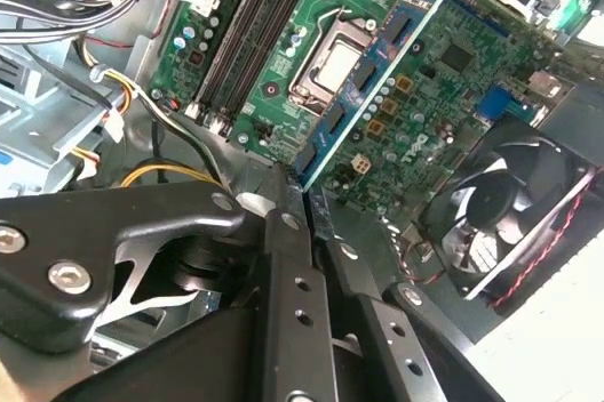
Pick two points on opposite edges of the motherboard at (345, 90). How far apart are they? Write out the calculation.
Actual size: about 27.8 cm
Edges: (150, 90), (549, 90)
Size in pixels = 549 - 150 = 399 px
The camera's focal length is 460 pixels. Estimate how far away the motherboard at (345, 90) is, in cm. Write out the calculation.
Depth = focal length * actual size / size in pixels = 460 * 27.8 / 399 = 32.1 cm
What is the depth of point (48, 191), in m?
0.272
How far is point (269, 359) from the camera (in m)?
0.073
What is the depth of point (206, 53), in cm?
31.7
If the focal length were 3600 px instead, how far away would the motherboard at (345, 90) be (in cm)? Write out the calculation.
Depth = focal length * actual size / size in pixels = 3600 * 27.8 / 399 = 250.8 cm
